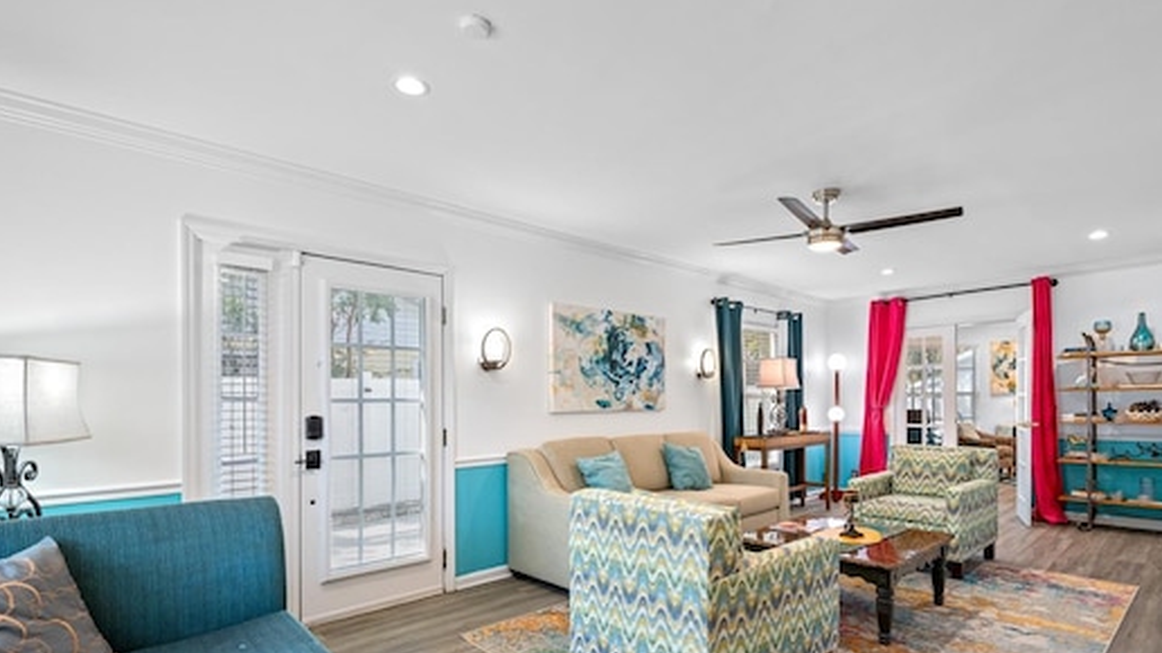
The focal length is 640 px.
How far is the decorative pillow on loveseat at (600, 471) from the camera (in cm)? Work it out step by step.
Endpoints: (577, 471), (628, 471)
Actual span ~ 35.6 cm
Span in the image = 628 - 577 = 51 px
Depth = focal length * actual span / span in the image = 640 * 35.6 / 51 = 446.7 cm
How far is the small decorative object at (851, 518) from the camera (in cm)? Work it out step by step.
Endpoints: (854, 493), (849, 538)
Actual span ~ 25.7 cm
Span in the image = sqrt((854 - 849)**2 + (538 - 493)**2) = 45 px
Depth = focal length * actual span / span in the image = 640 * 25.7 / 45 = 365.5 cm
